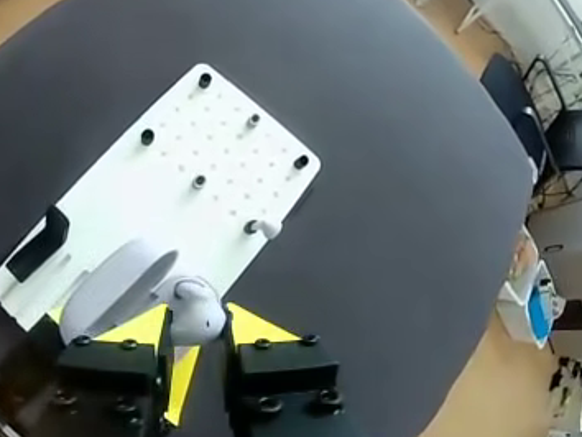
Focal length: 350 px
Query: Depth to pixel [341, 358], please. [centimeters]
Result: About 33.4 centimeters
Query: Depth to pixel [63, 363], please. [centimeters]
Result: About 6.6 centimeters
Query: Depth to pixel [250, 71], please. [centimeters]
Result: About 33.8 centimeters
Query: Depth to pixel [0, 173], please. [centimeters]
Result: About 22.7 centimeters
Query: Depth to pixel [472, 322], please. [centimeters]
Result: About 42.2 centimeters
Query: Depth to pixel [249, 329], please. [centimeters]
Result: About 9.9 centimeters
